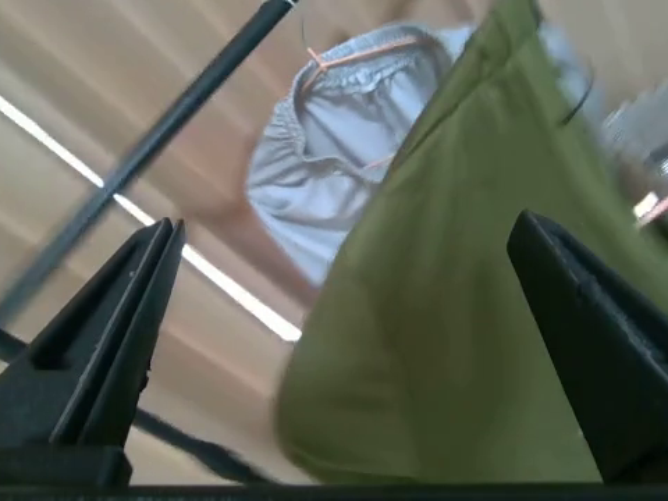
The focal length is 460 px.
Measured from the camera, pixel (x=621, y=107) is 107 centimetres away.
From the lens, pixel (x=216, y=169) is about 71 centimetres away.
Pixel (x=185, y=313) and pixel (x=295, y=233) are 22 centimetres apart.
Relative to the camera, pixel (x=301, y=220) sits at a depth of 68 centimetres.
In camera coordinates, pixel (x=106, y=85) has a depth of 60 centimetres.
